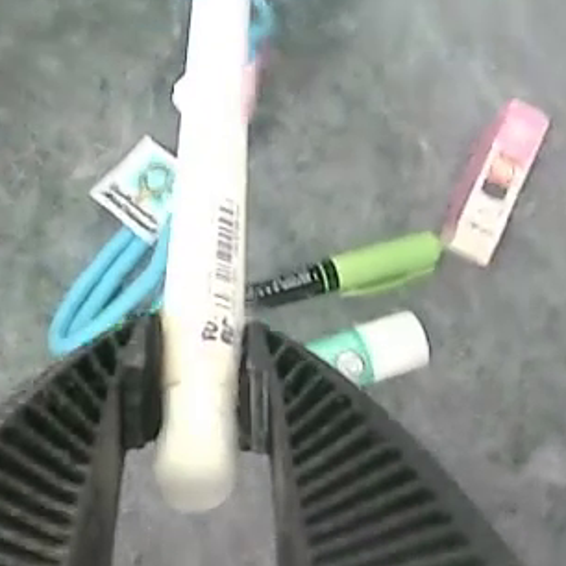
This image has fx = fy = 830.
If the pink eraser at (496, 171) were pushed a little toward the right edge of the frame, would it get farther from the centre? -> yes
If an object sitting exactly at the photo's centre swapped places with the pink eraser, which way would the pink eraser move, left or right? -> left
